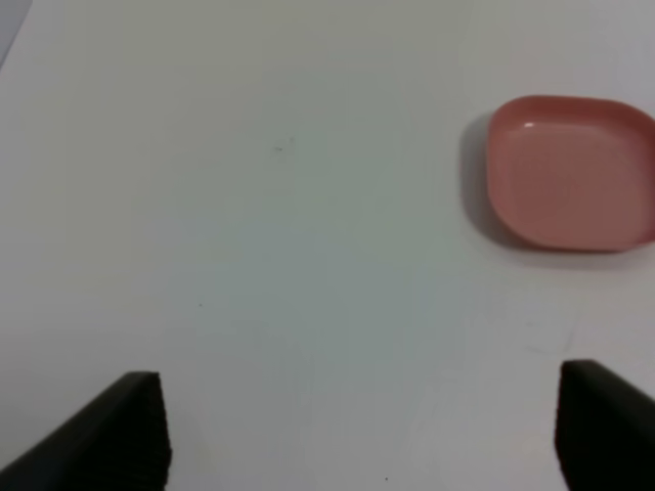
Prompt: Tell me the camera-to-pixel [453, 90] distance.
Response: 50.2 cm

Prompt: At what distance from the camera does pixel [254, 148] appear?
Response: 46.2 cm

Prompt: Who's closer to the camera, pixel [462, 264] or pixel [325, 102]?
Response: pixel [462, 264]

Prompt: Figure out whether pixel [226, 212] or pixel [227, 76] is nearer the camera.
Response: pixel [226, 212]

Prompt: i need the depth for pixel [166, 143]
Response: 46.5 cm

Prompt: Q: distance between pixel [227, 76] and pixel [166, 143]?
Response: 8.7 cm

